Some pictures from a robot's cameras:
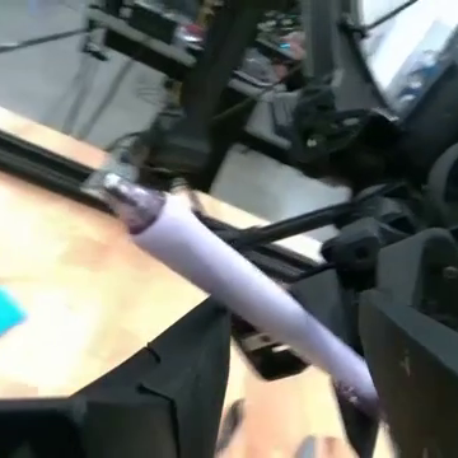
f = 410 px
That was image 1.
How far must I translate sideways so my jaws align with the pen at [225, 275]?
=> Left 17 millimeters
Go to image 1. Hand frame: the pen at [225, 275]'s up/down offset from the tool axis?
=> Up 15 millimeters
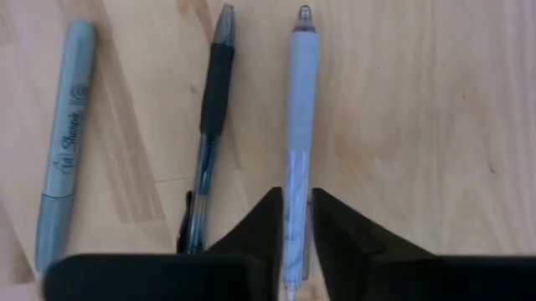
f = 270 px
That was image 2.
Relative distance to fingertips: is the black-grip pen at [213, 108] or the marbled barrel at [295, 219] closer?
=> The marbled barrel
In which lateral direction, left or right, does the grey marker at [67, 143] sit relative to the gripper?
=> Left
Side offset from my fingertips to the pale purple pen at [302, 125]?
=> Right 4 millimeters
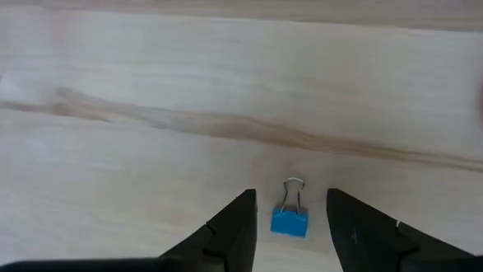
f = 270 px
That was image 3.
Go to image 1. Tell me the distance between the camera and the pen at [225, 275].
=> 92 millimeters
